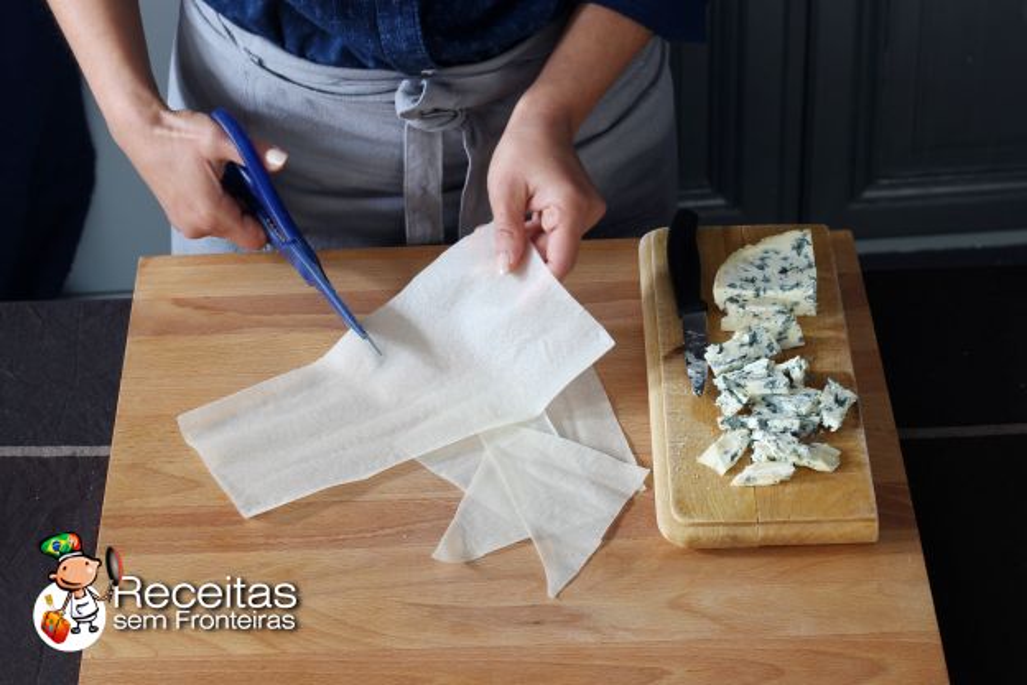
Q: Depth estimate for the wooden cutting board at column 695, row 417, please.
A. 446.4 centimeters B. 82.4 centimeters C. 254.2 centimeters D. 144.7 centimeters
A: D
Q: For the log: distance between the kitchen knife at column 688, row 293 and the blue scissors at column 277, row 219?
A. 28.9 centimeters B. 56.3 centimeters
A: A
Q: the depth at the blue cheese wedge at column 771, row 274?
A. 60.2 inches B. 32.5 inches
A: A
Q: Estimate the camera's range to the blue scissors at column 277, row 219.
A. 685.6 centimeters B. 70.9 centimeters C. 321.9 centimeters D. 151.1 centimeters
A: D
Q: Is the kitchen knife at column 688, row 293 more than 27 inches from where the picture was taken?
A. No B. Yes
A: B
